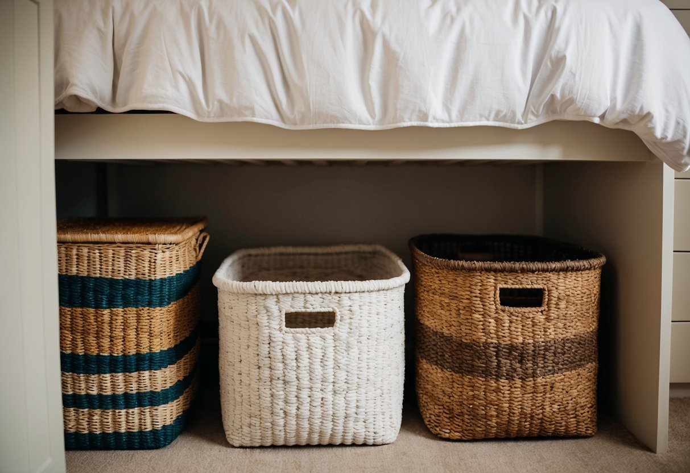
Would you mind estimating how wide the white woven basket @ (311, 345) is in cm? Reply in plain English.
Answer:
The width across the white woven basket @ (311, 345) works out to 39 centimeters.
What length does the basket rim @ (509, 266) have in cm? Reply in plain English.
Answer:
Measured along its longest side, the basket rim @ (509, 266) is about 39 centimeters.
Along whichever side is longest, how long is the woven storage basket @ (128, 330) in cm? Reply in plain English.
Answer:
In real life, the woven storage basket @ (128, 330) is about 44 centimeters long.
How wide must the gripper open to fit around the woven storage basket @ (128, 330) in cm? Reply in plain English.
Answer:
Edge to edge, the woven storage basket @ (128, 330) spans 27 centimeters.
